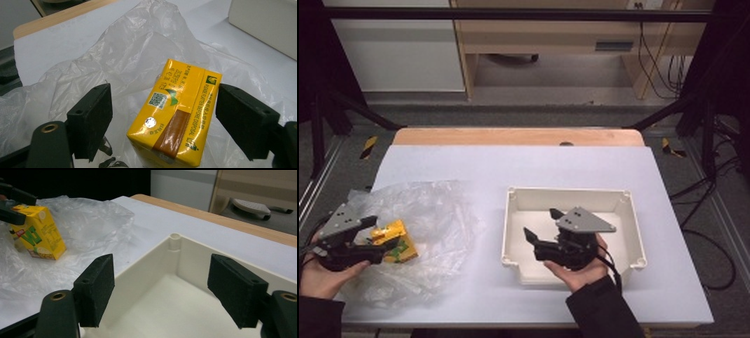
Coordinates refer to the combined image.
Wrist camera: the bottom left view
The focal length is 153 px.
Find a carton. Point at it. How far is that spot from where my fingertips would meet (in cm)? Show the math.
Where the fingertips would meet: pixel (160, 262), depth ~ 11.2 cm
Carton: pixel (42, 236), depth ~ 29.0 cm
Ahead = object depth - fingertip depth = 29.0 - 11.2 = 17.8 cm
Right of the fingertips ~ -21.2 cm
Down from the fingertips ~ -4.1 cm
Straight-line distance = sqrt(ahead**2 + right**2 + down**2) = sqrt(17.8**2 + (-21.2)**2 + (-4.1)**2) = 28.0 cm
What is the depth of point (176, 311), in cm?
23.0
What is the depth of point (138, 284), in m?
0.23
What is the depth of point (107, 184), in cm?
117.4
